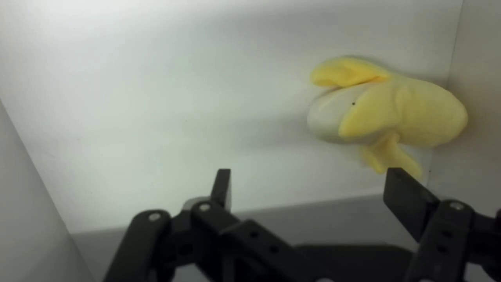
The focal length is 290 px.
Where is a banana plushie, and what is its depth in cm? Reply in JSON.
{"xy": [391, 111], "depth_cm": 19.6}
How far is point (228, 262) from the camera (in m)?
0.097
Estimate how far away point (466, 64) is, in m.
0.227
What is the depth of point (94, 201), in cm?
27.8
